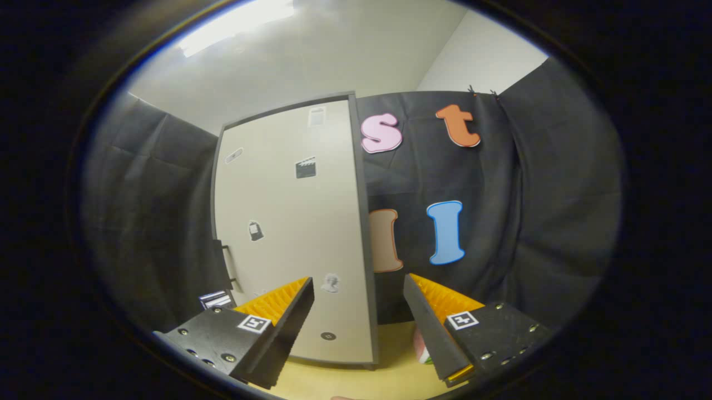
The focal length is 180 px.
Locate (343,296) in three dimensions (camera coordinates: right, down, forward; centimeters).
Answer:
(-3.2, 18.9, 29.9)

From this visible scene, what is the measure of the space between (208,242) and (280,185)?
2.730 feet

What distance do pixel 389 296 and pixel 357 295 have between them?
518 millimetres

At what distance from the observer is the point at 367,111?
77.3 centimetres

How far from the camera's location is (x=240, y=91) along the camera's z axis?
1100 mm

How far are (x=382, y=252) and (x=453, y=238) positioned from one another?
30.2cm

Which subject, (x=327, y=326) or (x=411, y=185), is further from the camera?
(x=411, y=185)

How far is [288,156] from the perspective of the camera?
0.321 meters

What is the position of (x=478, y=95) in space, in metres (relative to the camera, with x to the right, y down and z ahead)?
(0.624, -0.682, 0.625)

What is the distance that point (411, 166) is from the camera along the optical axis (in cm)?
72.2

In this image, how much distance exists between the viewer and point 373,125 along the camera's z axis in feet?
2.500

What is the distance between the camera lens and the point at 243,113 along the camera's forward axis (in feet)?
4.322

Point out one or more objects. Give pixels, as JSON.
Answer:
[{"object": "bright light strip", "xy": [239, 22]}]

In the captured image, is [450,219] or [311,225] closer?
[311,225]

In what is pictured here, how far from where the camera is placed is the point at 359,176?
12.16 inches

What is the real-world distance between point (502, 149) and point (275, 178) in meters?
0.891

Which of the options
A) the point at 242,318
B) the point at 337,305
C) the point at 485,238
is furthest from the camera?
the point at 485,238

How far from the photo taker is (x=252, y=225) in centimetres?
31.7
